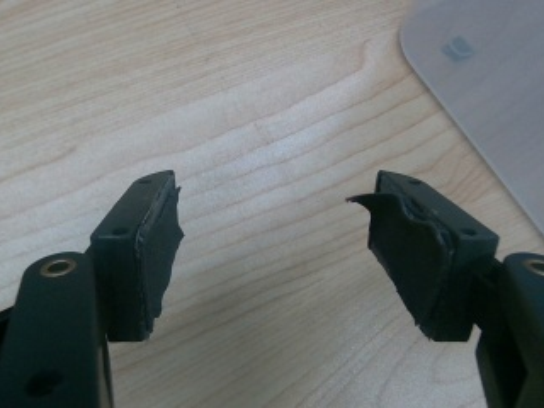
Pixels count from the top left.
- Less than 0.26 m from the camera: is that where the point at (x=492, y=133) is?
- yes
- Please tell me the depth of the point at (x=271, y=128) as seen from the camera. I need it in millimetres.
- about 149 mm
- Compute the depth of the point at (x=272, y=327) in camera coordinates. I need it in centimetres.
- about 12.2 cm
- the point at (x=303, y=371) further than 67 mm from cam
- yes
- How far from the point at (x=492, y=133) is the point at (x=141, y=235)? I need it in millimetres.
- about 148 mm
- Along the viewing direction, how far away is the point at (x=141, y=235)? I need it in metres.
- about 0.075 m
